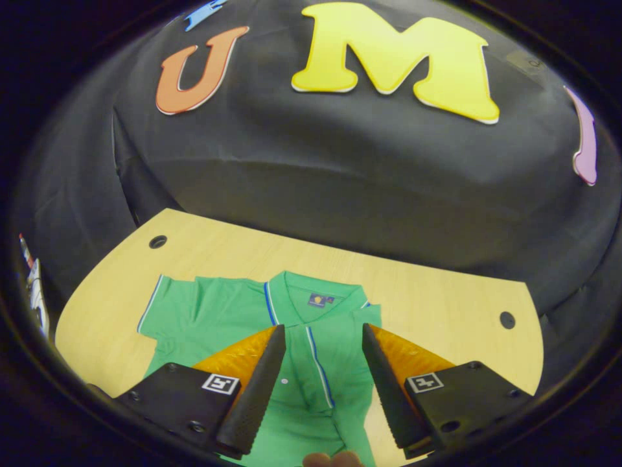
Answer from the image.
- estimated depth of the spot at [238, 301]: 312 mm
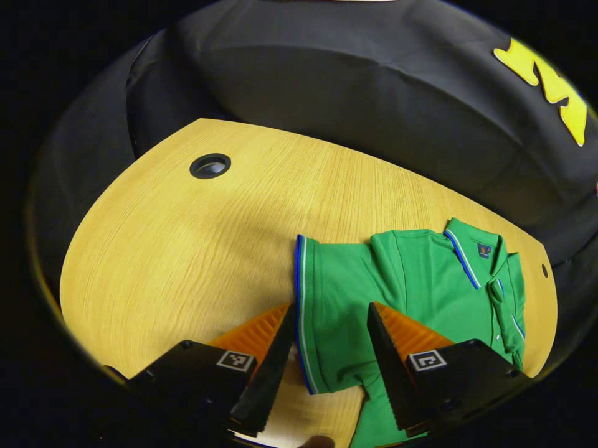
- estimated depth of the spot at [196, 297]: 126 mm
